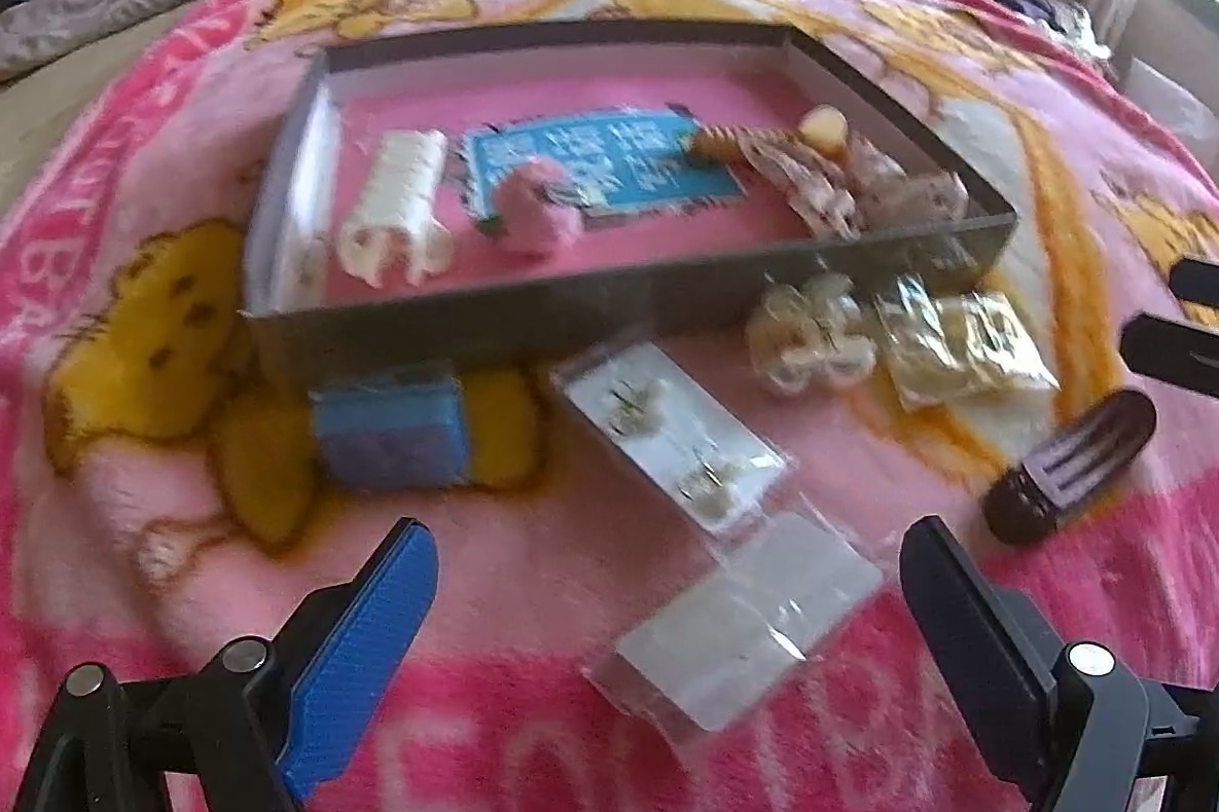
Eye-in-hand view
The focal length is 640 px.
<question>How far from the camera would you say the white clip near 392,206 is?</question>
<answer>Estimated at 0.190 meters.</answer>
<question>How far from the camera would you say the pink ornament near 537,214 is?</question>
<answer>Estimated at 0.216 meters.</answer>
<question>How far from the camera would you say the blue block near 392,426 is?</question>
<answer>Estimated at 0.159 meters.</answer>
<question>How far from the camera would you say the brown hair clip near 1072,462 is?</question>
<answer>Estimated at 0.211 meters.</answer>
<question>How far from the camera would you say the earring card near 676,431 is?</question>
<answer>Estimated at 0.190 meters.</answer>
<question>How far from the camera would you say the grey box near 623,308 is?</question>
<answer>Estimated at 0.200 meters.</answer>
